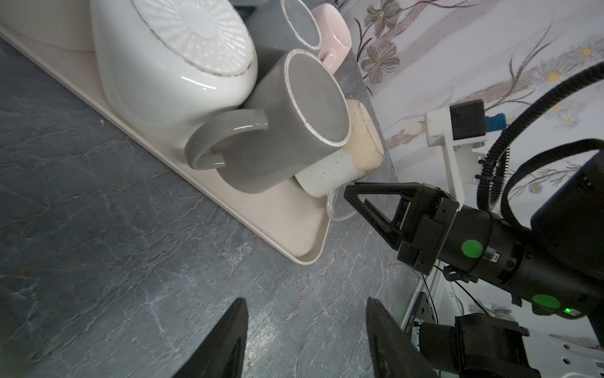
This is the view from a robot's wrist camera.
Q1. Identify whichever of the point at (x=174, y=101) and the point at (x=274, y=24) lies farther from the camera.
A1. point at (x=274, y=24)

Q2. I need to know which is nearer the camera, the point at (x=541, y=135) or the point at (x=370, y=357).
A2. point at (x=370, y=357)

Q3. Farther one, the point at (x=68, y=301) or the point at (x=488, y=238)?
A3. point at (x=488, y=238)

Q4. camera to the point at (x=462, y=108) distance pls
I need it in metres. Just the number.
A4. 0.186

Q5. How far apart, point to point, are the point at (x=541, y=135) and the point at (x=488, y=238)? I need it in metres. Just the number.
A5. 0.458

